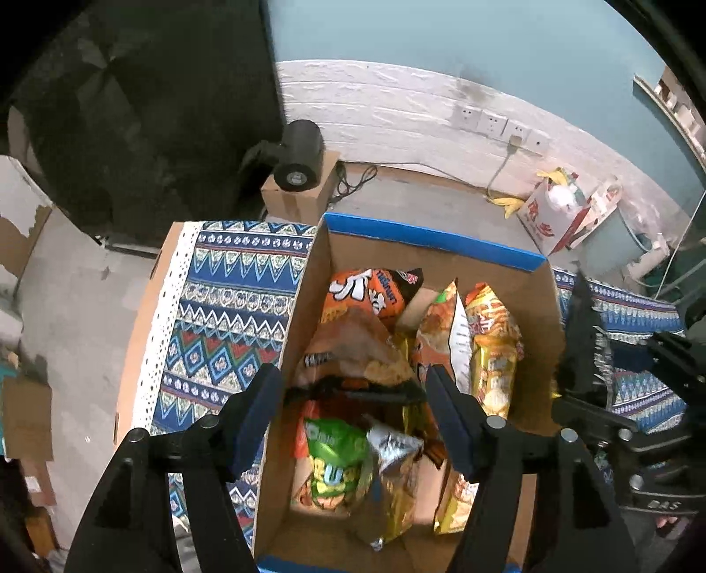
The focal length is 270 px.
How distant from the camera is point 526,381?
216mm

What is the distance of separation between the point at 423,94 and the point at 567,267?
0.770 m

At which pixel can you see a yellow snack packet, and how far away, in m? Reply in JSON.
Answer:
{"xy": [494, 348], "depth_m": 0.201}

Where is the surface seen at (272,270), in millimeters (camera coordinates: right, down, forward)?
(-98, -32, 325)

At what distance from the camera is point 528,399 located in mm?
206

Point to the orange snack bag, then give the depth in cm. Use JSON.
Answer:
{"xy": [369, 304], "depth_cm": 21.0}

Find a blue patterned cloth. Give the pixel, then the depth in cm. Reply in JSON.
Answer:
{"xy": [230, 300], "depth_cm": 31.1}

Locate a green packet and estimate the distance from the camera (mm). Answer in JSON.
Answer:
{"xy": [336, 463], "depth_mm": 178}

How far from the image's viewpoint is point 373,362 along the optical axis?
0.589 ft

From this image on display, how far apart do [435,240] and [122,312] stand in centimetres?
96.9

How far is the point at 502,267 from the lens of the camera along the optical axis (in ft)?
0.783

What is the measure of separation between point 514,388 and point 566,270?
21.7 cm

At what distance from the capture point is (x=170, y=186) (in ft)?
1.210

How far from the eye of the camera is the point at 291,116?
27.23 inches

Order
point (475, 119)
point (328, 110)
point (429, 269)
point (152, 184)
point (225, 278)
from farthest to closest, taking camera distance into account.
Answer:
point (328, 110) > point (475, 119) > point (152, 184) > point (225, 278) > point (429, 269)

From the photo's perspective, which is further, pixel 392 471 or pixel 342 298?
pixel 342 298

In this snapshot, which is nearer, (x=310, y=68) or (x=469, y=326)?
(x=469, y=326)

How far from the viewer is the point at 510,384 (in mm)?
198

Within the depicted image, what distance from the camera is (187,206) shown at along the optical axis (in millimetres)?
432

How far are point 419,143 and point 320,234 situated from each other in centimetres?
70.7

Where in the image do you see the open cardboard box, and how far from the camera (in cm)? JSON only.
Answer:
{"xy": [441, 254], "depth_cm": 24.4}

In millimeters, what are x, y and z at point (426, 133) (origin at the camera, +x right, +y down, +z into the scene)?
(227, -497, 692)

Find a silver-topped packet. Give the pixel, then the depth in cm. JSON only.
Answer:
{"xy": [395, 450], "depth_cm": 15.7}
